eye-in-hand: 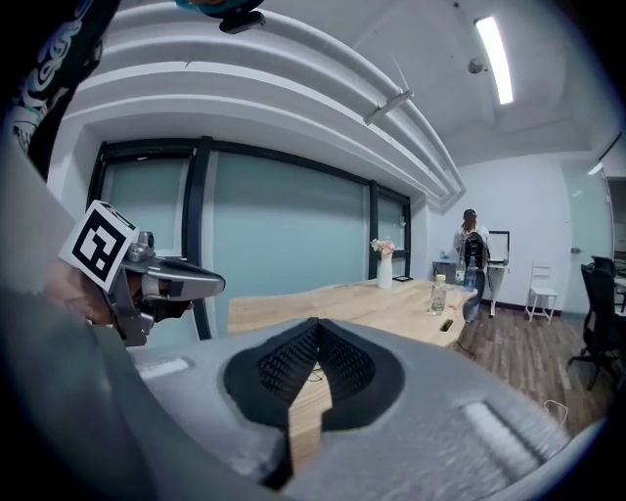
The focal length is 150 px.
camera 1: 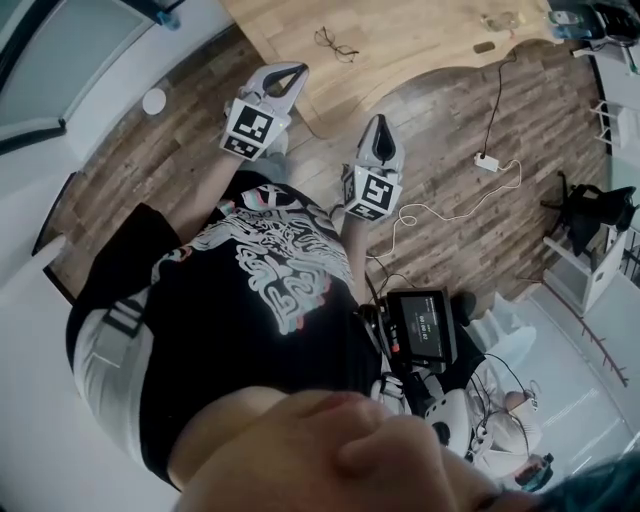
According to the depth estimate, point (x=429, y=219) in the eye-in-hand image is 198 centimeters from the camera.
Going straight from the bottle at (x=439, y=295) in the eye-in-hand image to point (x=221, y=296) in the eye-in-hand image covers 133 centimeters.
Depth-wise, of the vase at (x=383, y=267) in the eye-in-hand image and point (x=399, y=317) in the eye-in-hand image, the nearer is point (x=399, y=317) in the eye-in-hand image.
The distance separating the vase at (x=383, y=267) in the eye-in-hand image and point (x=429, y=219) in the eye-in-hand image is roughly 179 centimeters.
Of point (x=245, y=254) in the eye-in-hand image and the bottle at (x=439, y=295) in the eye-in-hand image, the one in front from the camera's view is the bottle at (x=439, y=295) in the eye-in-hand image.
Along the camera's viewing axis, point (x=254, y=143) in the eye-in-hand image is 95 centimeters out.
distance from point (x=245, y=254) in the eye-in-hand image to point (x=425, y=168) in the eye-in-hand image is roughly 243 centimeters
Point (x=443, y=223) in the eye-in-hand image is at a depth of 237 centimeters.
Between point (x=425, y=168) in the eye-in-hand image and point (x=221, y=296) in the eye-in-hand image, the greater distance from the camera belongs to point (x=425, y=168) in the eye-in-hand image.
